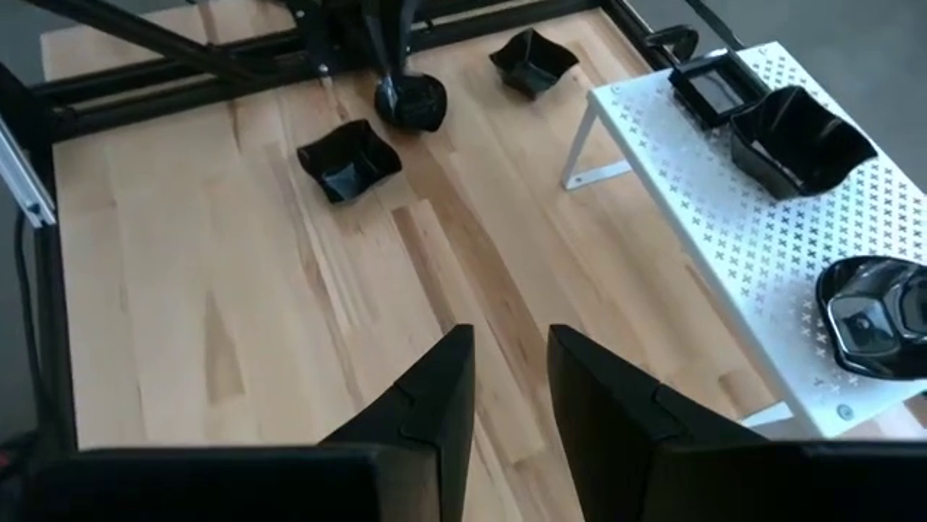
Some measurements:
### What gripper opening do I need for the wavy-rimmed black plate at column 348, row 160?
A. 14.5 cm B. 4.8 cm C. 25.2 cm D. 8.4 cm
D. 8.4 cm

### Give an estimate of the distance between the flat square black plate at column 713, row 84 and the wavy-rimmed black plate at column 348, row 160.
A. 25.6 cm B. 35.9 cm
B. 35.9 cm

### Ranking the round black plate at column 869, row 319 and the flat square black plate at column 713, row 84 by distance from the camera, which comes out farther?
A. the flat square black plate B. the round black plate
A. the flat square black plate

